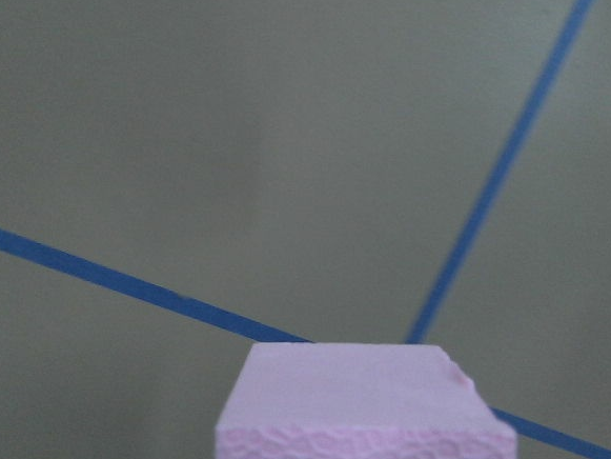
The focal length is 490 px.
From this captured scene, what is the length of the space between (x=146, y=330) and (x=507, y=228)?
0.20 meters

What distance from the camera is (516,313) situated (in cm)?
28.2

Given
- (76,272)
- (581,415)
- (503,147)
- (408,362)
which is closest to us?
(408,362)

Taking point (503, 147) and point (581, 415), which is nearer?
point (503, 147)

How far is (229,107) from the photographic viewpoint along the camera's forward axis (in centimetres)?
24.1

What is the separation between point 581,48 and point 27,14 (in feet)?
0.92

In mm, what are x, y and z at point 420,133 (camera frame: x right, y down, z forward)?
(61, -51, 259)

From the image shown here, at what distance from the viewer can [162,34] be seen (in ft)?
0.76

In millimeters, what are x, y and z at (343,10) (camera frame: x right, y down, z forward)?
(19, -109, 244)

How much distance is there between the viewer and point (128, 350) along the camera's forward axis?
0.25m

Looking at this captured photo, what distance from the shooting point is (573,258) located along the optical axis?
0.932 ft

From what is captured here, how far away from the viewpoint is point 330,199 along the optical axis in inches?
10.05

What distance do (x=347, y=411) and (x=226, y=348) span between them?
182 mm

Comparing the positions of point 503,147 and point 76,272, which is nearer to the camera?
point 76,272

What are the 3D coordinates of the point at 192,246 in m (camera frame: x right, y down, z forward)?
(-0.056, 0.009, 0.246)

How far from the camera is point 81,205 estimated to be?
0.23 meters

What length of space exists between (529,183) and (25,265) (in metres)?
0.27

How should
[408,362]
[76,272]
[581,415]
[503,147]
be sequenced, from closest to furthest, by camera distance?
1. [408,362]
2. [76,272]
3. [503,147]
4. [581,415]

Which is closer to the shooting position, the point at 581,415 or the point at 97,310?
the point at 97,310

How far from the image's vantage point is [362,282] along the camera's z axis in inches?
10.39

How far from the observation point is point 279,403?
0.281 ft

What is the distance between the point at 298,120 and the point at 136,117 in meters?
0.08
